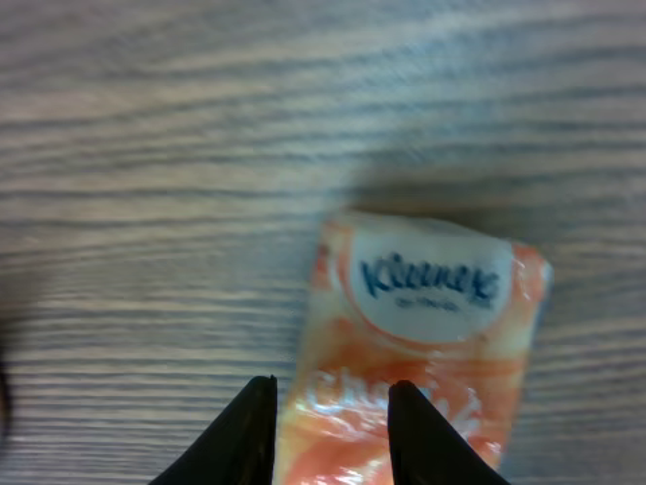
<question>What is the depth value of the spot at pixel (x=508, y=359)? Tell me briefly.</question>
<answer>The distance from the camera to the spot at pixel (x=508, y=359) is 98 millimeters.</answer>
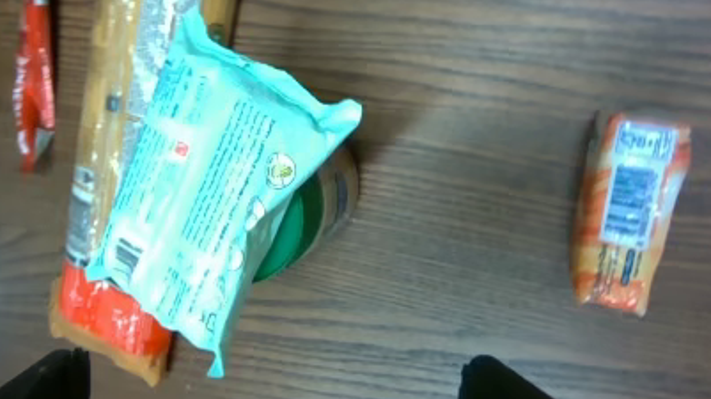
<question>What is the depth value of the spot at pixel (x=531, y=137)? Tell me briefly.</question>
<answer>The distance from the camera to the spot at pixel (x=531, y=137) is 280 millimeters.</answer>
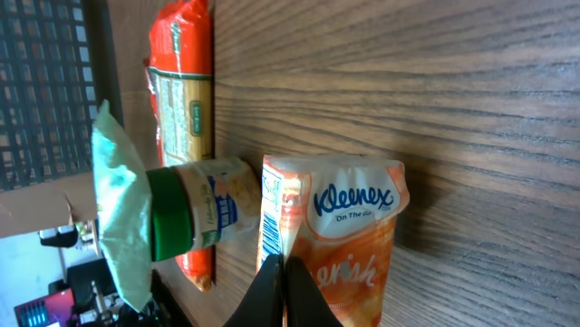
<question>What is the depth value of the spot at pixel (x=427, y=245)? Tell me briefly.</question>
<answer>The distance from the camera to the spot at pixel (x=427, y=245) is 136 millimeters.</answer>
